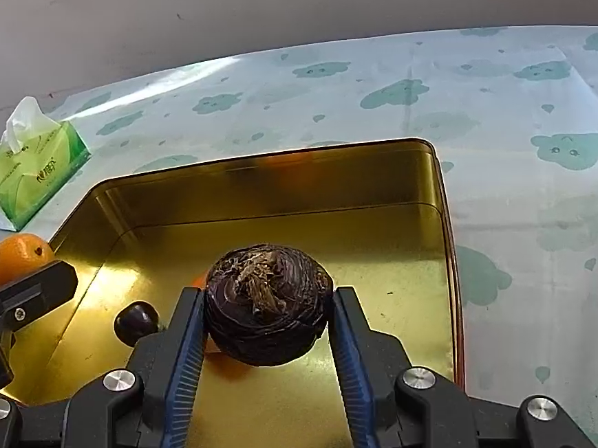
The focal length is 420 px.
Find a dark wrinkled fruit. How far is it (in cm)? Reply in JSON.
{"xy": [268, 296], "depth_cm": 10.6}
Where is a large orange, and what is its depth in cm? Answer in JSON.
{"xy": [23, 253], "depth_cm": 16.4}
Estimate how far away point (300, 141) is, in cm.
35.4
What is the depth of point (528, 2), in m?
0.467
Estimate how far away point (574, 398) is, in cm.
12.4
